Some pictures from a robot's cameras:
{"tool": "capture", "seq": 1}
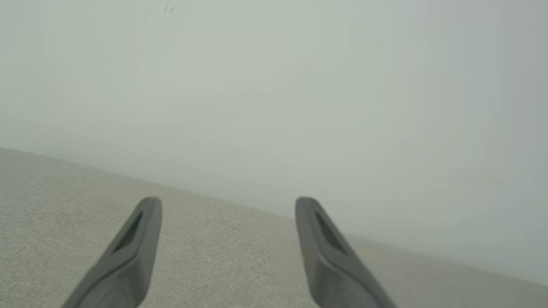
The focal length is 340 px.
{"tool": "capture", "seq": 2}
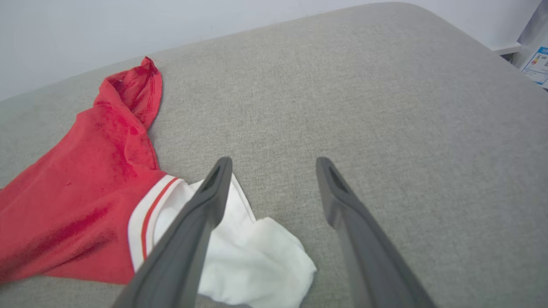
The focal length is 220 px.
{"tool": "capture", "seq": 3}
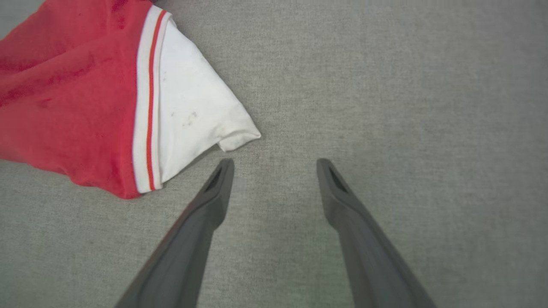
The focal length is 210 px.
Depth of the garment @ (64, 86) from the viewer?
roughly 16.2 cm

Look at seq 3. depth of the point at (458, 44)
roughly 16.1 cm

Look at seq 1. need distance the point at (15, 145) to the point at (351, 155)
roughly 79.5 cm

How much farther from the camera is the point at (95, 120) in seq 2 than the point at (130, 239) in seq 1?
14.8 cm

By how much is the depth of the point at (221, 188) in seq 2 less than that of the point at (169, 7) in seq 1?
48.4 cm

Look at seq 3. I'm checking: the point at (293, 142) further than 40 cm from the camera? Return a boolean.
false

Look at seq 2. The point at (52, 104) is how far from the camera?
roughly 33.8 cm

